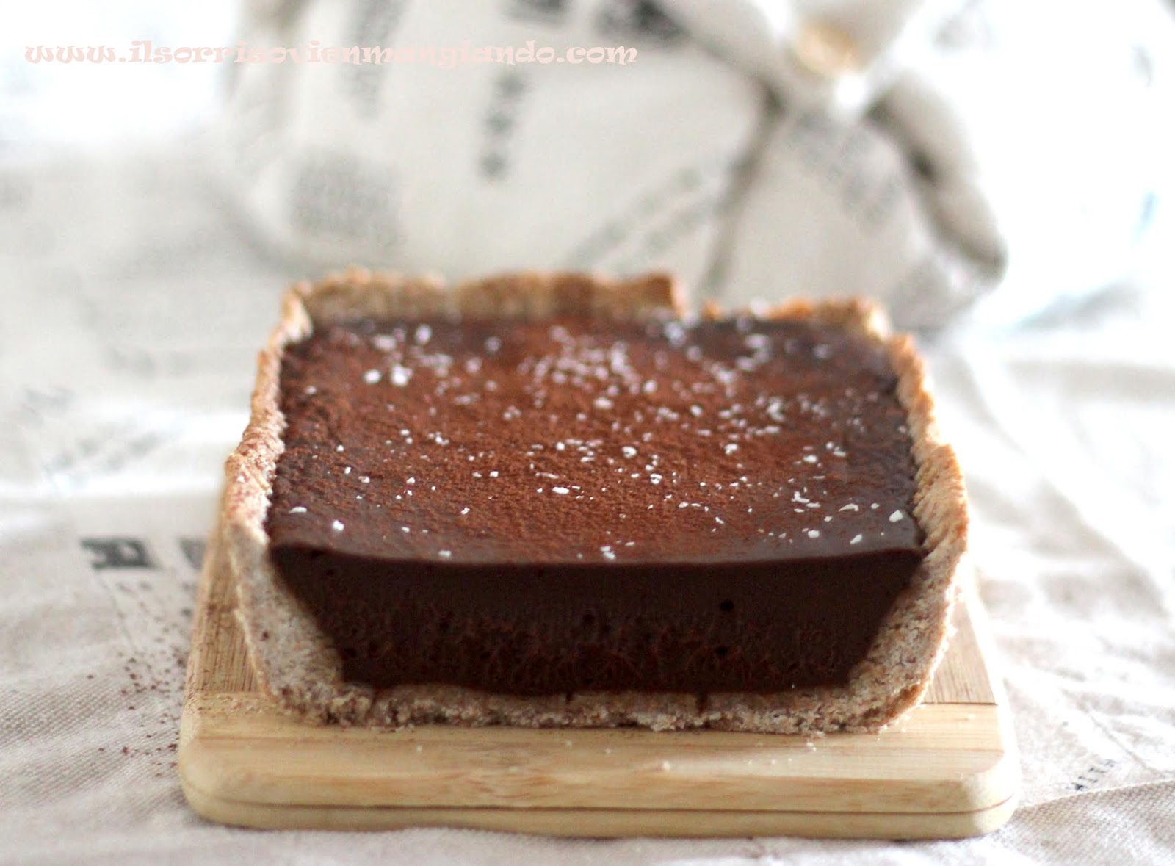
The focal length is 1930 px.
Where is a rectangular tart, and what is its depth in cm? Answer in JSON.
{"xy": [587, 511], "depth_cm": 31.3}
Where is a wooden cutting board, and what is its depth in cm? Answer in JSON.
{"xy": [590, 762], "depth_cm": 30.8}
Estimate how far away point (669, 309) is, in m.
0.386
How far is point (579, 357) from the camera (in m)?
0.366
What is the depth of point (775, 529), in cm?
31.0
